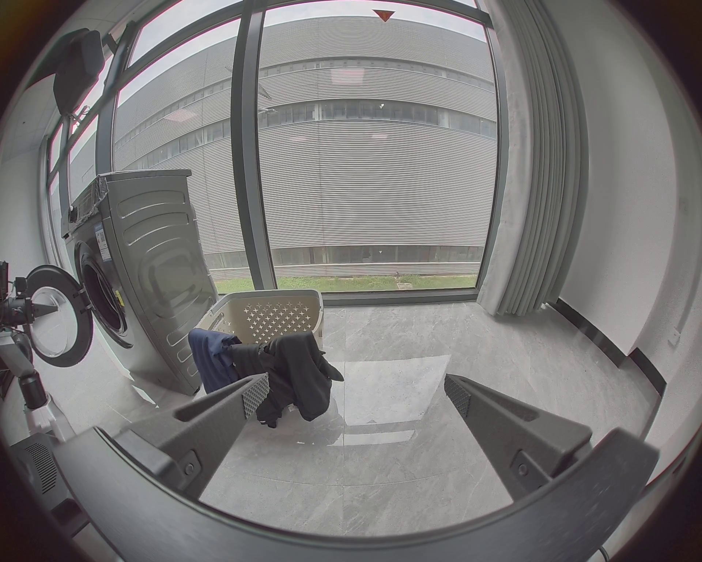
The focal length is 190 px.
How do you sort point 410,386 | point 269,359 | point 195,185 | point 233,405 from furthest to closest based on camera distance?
1. point 195,185
2. point 410,386
3. point 269,359
4. point 233,405

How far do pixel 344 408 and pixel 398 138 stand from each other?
1.26 meters

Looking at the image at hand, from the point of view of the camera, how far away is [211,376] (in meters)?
0.42

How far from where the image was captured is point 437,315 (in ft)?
3.53

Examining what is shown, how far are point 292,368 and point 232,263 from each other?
100.2 cm

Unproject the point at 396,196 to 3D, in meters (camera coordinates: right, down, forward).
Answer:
(0.251, -0.473, 0.997)

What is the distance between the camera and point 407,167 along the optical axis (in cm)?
92.4

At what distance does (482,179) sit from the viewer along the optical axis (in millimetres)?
942

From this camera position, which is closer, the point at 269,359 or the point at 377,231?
the point at 269,359

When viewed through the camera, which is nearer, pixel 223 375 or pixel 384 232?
pixel 223 375

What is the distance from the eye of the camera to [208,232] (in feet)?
3.35

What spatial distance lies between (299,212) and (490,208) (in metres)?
1.20

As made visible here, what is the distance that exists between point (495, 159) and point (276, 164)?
130.6cm

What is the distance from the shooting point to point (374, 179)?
95.2 cm

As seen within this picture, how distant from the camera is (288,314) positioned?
0.69 m

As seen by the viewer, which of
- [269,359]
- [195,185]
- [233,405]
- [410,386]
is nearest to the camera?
[233,405]

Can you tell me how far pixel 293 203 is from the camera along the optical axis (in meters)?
0.99

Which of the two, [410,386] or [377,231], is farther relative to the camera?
[377,231]

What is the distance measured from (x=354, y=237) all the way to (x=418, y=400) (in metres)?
0.88

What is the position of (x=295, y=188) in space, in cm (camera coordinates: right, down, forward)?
(-30.8, -50.6, 95.9)

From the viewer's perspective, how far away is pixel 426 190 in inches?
38.67

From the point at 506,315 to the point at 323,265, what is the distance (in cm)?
124.4

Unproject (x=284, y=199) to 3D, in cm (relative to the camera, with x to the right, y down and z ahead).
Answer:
(-37.8, -45.2, 98.2)
